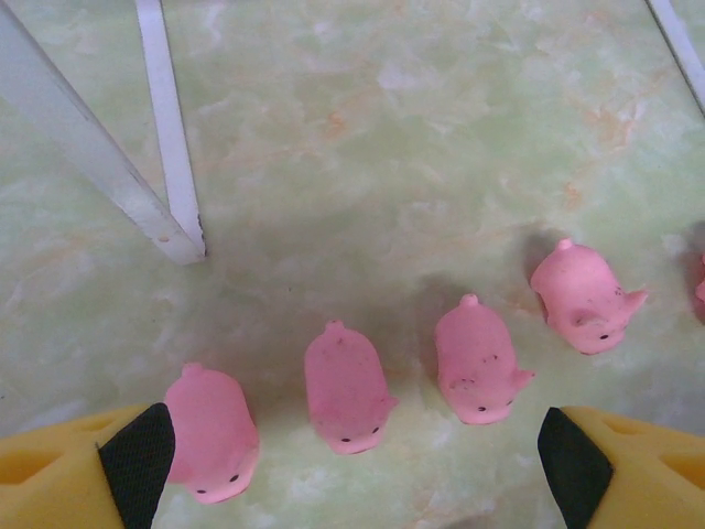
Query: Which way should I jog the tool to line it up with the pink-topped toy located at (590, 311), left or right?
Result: Right.
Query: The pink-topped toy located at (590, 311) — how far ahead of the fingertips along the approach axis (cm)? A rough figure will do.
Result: About 7 cm.
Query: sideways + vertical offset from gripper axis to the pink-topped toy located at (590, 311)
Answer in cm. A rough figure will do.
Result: 9 cm to the right, then 3 cm down.
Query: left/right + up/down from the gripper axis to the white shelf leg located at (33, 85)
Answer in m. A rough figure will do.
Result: 0.06 m to the left, then 0.06 m up.
